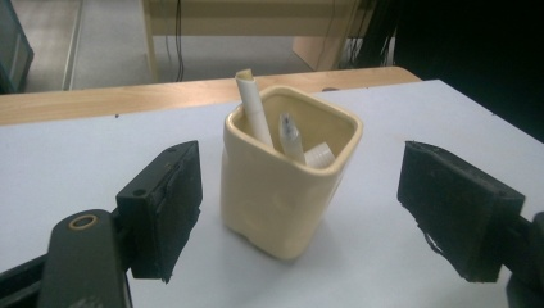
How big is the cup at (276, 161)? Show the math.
Real size ≈ 12.4 cm
Endpoints: (241, 232), (309, 96)
Apparent size = √((309 − 241)² + (232 − 96)²) = 152 px
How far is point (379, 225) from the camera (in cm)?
27.7
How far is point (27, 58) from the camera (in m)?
1.635
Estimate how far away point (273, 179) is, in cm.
17.4
